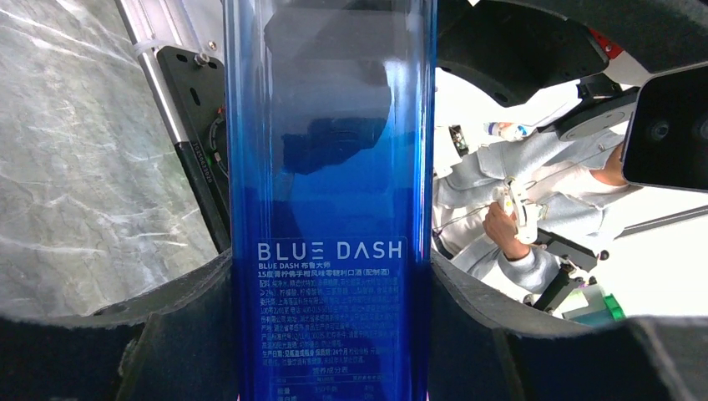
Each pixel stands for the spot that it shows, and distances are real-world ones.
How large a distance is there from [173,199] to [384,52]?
0.217 metres

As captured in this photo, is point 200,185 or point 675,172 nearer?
point 675,172

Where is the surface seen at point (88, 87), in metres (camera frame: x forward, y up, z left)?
(0.232, 0.075, 0.172)

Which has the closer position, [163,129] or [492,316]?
[492,316]

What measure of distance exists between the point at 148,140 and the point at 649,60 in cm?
27.9

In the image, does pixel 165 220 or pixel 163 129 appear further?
pixel 163 129

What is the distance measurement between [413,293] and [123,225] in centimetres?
19.7

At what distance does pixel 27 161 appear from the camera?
0.189 meters

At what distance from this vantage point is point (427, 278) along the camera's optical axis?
0.350ft

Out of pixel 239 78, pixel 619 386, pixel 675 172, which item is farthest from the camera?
pixel 675 172

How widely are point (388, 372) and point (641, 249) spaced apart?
2724 millimetres

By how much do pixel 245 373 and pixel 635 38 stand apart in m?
0.144

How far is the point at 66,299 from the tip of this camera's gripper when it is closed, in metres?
0.148

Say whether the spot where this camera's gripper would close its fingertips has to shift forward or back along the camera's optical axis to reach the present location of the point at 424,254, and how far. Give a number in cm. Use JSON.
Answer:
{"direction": "back", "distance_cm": 4.4}

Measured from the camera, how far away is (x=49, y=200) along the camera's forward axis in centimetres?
19.1

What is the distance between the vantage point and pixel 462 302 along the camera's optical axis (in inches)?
3.24

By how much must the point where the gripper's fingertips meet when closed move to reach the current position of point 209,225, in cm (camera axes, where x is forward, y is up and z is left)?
(13.1, -0.1, 10.6)

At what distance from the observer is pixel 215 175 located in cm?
29.0

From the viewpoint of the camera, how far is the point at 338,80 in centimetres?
9.5

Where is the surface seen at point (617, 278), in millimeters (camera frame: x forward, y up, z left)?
(2221, -472, -1647)

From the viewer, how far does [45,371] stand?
4.4 centimetres

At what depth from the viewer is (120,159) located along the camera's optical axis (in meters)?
0.234

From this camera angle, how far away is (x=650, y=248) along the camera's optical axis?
215.3 cm

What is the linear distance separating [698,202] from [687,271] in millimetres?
404

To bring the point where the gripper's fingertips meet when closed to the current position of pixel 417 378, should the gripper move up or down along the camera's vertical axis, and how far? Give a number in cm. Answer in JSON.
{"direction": "down", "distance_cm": 3.6}

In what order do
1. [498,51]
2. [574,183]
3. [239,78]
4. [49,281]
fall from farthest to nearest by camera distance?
[574,183]
[49,281]
[498,51]
[239,78]

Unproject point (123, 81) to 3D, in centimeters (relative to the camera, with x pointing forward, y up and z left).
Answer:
(25.7, 8.7, 16.5)
